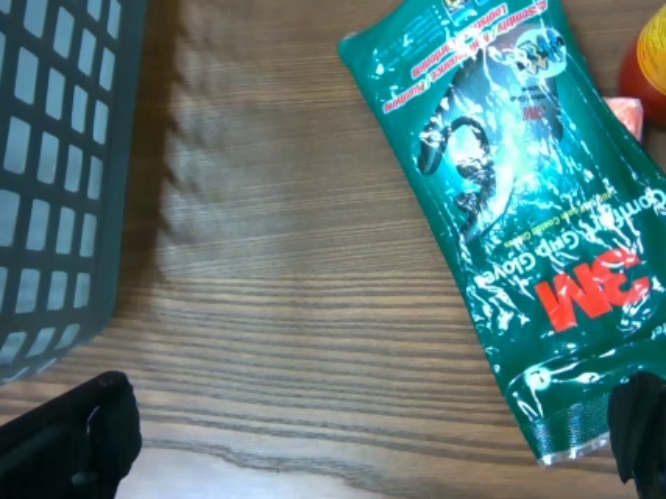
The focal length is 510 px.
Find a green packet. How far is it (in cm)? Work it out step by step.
Location: (607, 297)
Edges: (456, 282), (648, 158)
Apparent span = sqrt((648 - 456)^2 + (282 - 158)^2) = 229 px
Real span ≈ 12.6 cm
Depth = focal length * real span / apparent span = 510 * 12.6 / 229 = 28.1 cm
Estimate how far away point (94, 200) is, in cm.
31.3
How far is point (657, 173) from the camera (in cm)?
26.5
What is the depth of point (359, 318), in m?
0.331
